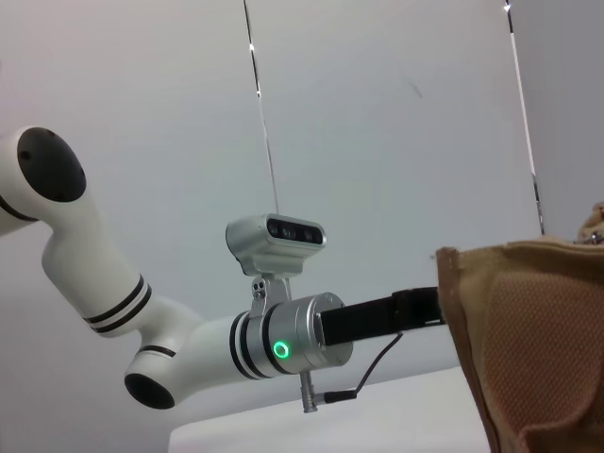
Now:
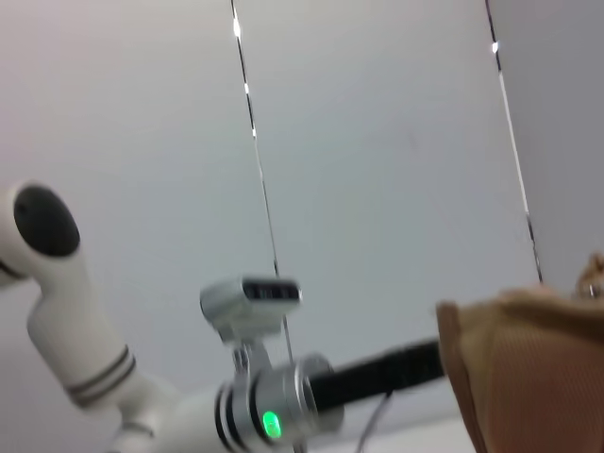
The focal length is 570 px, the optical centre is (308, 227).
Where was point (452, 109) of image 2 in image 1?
[460, 67]
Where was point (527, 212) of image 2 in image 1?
[532, 172]
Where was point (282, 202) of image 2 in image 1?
[286, 160]
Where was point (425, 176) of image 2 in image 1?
[430, 134]
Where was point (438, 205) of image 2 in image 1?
[443, 164]
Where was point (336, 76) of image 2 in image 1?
[342, 31]
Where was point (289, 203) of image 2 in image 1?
[293, 161]
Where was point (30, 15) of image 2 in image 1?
out of view
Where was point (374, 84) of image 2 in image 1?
[380, 40]
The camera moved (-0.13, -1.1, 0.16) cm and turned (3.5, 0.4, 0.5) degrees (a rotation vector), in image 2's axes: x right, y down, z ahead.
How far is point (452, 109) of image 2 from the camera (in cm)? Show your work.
In image 1: (460, 67)
Lens distortion: small
Corrected for the turn = (460, 67) rotated by (-3.5, -0.4, -0.5) degrees = (452, 103)
Disparity in y = 103 - 109 = -6 px, too small to triangulate
Depth ≈ 91.8 cm
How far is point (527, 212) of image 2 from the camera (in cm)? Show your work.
In image 1: (532, 172)
Lens distortion: small
Corrected for the turn = (532, 172) rotated by (-3.5, -0.4, -0.5) degrees = (526, 205)
Disparity in y = 205 - 212 = -7 px, too small to triangulate
Depth ≈ 91.8 cm
